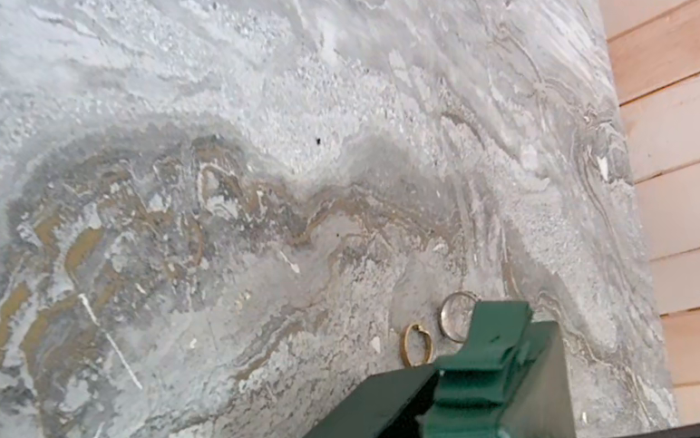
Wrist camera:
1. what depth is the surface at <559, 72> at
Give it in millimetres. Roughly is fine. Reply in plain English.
From where the picture was taken, the surface at <559, 72> is about 437 mm away.
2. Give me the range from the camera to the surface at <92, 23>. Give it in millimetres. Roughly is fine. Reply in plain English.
The camera sees the surface at <92, 23> at a depth of 177 mm.
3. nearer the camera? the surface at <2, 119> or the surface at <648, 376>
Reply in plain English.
Of the surface at <648, 376> and the surface at <2, 119>, the one nearer the lens is the surface at <2, 119>.
